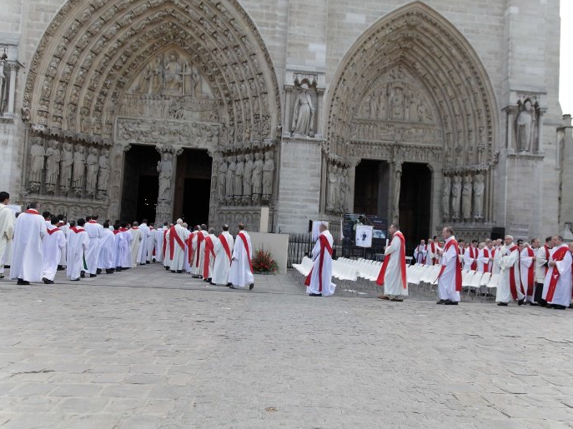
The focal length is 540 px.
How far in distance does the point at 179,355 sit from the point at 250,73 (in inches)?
679

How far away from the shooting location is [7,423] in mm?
3066

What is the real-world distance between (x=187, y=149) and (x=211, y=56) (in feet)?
15.8

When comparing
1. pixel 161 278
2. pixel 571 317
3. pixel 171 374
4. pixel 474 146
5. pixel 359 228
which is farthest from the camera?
pixel 474 146

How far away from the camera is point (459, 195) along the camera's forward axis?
2214 centimetres

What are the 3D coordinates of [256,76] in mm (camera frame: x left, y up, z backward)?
(1132, 5240, -20677)

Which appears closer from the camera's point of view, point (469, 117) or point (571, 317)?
point (571, 317)

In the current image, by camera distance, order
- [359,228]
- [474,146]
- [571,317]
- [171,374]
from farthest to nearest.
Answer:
[474,146], [359,228], [571,317], [171,374]

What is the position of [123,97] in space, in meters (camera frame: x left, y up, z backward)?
(6.62, 4.73, -22.29)

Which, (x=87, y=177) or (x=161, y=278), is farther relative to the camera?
(x=87, y=177)

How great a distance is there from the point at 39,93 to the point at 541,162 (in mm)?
18817

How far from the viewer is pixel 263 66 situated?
20389mm

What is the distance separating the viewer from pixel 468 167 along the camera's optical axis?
2200cm

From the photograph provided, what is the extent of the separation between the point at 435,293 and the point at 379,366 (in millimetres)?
9883

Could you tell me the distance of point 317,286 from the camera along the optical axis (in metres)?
11.8

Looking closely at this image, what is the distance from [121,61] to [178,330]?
1792 centimetres

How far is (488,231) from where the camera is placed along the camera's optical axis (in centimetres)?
2097

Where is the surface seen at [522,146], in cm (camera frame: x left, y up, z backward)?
(-907, 263, -2067)

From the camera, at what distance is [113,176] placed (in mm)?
21974

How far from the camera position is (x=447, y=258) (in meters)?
11.6

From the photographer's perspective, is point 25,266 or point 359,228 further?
point 359,228

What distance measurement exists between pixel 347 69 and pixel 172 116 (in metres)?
7.35

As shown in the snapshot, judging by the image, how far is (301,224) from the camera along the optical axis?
1943 centimetres
